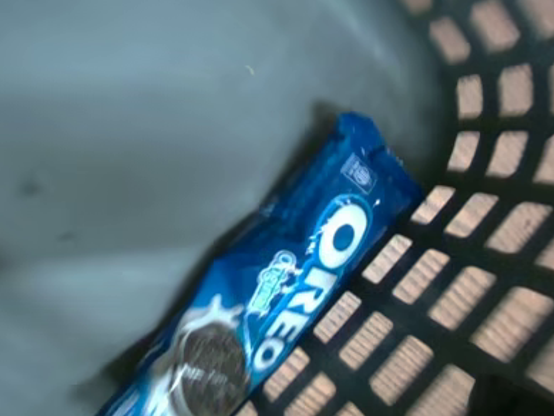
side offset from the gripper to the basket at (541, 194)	13.1 centimeters right
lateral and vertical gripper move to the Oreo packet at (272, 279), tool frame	2.6 centimeters right; 4.0 centimeters down
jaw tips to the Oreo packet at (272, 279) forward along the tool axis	10.9 centimeters
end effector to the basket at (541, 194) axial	10.1 centimeters
